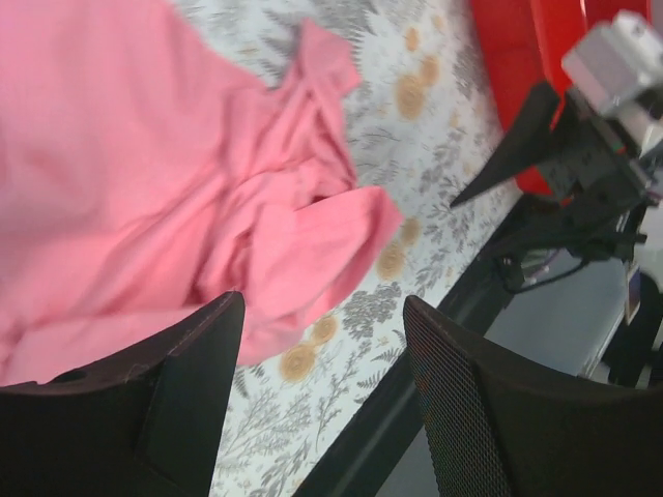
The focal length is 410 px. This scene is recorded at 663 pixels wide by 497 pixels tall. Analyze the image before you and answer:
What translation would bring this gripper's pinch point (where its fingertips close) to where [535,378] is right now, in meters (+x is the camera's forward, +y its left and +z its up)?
(-0.076, -0.040, -0.005)

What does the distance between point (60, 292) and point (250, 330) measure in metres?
0.123

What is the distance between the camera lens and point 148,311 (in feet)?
0.815

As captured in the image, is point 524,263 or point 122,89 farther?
point 524,263

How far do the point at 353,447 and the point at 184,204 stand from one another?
0.337 metres

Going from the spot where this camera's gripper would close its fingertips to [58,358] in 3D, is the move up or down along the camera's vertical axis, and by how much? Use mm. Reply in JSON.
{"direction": "down", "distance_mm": 44}

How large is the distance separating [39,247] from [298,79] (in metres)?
0.219

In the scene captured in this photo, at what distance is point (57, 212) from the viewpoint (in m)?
0.226

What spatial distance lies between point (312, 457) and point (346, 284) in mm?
199

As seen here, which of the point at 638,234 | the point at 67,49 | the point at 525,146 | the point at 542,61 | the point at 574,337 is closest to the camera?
the point at 67,49

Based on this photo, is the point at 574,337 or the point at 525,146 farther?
the point at 574,337

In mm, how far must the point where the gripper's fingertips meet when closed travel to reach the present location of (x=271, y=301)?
125

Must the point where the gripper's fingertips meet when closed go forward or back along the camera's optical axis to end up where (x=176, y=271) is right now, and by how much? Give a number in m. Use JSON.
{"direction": "forward", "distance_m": 0.135}

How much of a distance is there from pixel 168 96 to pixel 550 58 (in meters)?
0.556

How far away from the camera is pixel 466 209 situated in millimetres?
511

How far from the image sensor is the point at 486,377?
0.074 meters

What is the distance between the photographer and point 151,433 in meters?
0.073

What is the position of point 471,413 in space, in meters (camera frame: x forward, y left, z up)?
(0.078, -0.029, -0.031)

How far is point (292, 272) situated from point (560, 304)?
648mm

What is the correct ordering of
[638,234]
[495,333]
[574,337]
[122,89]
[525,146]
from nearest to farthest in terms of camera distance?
[122,89] → [525,146] → [638,234] → [495,333] → [574,337]

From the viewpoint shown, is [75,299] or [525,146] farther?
[525,146]

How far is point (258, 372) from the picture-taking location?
1.197 ft

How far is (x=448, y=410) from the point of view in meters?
0.093

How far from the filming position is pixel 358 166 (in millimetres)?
392

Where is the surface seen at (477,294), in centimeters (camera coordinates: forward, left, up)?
(55.8, -21.2, -5.8)

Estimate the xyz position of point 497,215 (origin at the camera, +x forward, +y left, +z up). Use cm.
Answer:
(55.7, -24.0, 5.0)

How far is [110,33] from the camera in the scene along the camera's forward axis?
25.2cm
